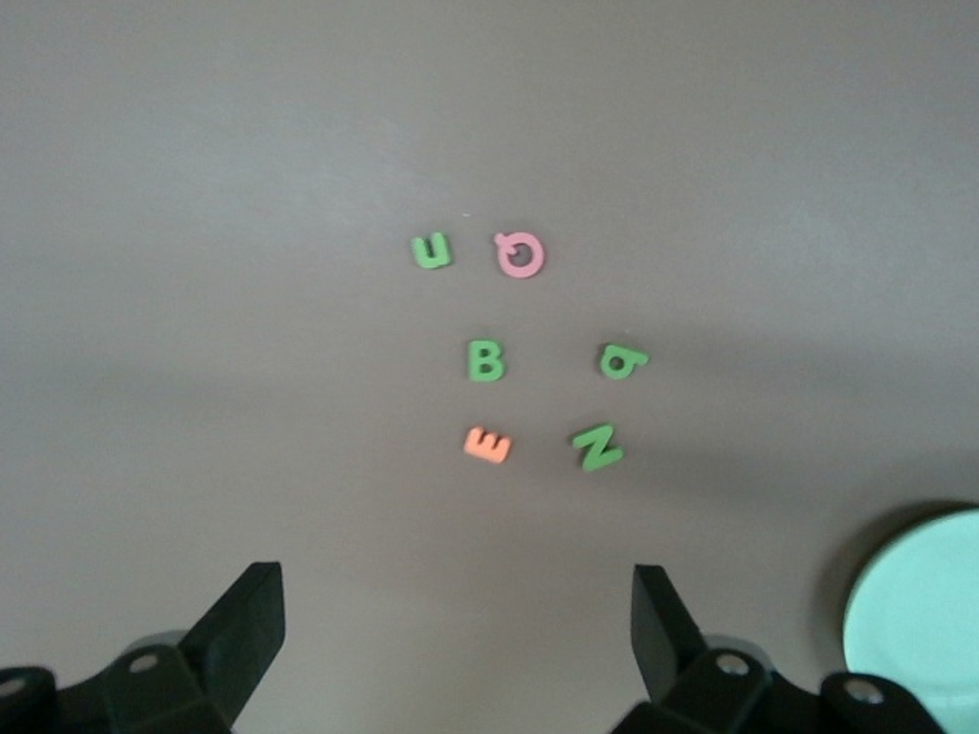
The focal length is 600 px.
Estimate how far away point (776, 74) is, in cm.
40.7
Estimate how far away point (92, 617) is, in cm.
51.0
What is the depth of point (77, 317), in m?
0.459
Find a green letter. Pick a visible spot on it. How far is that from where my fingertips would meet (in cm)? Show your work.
Where the fingertips would meet: at (457, 597), depth ≈ 16.4 cm
Green letter: at (592, 439), depth ≈ 45.7 cm
Ahead = object depth - fingertip depth = 45.7 - 16.4 = 29.3 cm
Right of the fingertips ≈ 8.6 cm
Down from the fingertips ≈ -1.1 cm
Straight-line distance = sqrt(ahead^2 + right^2 + down^2) = sqrt(29.3^2 + 8.6^2 + (-1.1)^2) = 30.6 cm
